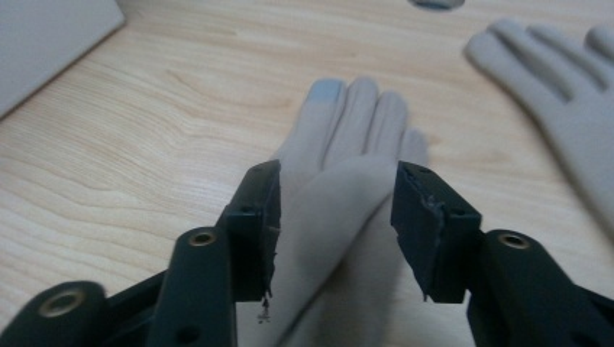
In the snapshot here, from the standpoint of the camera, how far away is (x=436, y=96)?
0.200m

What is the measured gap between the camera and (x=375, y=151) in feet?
0.520

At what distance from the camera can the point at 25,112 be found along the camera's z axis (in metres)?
0.207

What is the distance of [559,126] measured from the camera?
0.541 ft

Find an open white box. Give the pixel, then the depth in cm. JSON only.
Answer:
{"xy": [51, 36], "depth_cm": 21.5}

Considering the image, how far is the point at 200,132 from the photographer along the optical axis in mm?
191

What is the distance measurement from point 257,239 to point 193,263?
1.6 cm

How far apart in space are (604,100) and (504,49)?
0.212 ft

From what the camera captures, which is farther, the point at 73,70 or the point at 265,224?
the point at 73,70

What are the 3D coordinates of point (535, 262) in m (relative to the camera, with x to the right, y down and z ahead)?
(0.045, 0.018, 0.061)

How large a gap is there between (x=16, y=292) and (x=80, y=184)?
58 millimetres

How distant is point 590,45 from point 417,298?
0.205 meters

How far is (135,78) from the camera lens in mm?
223

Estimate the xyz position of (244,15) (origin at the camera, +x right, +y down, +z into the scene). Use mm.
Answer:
(-53, -134, 266)

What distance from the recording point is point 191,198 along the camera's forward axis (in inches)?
6.48

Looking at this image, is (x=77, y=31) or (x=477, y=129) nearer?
(x=477, y=129)

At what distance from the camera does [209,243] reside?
69 millimetres

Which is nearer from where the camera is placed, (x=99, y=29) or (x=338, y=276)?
(x=338, y=276)
